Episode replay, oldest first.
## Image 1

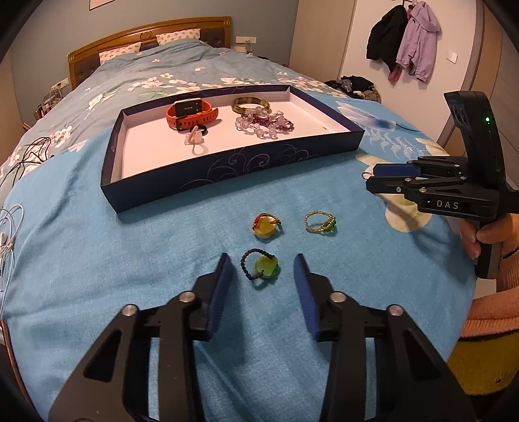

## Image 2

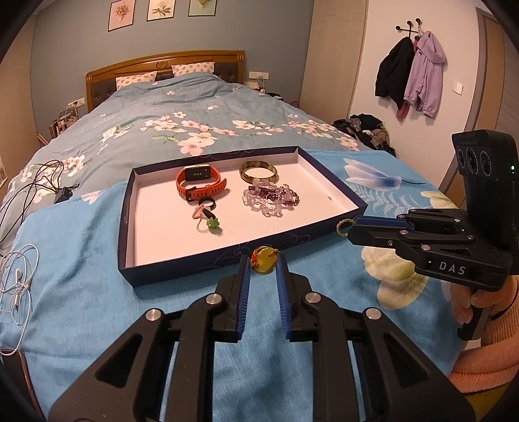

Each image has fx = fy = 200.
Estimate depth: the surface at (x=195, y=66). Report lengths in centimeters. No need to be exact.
151 centimeters.

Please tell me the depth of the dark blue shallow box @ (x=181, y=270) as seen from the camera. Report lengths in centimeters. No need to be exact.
17 centimeters.

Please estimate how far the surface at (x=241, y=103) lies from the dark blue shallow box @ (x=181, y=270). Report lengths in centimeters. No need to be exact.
122 centimeters.

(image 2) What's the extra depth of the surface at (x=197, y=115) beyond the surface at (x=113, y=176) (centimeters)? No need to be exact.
45 centimeters.

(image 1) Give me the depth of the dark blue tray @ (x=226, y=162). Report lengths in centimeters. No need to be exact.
17 centimeters.

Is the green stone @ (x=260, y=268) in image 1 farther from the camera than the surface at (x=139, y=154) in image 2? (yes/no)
No.

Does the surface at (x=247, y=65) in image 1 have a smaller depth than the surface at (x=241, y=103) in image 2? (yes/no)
Yes.

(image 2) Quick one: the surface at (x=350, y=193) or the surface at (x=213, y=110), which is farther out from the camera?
The surface at (x=213, y=110).

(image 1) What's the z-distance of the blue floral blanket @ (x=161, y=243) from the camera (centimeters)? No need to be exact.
13 centimeters.

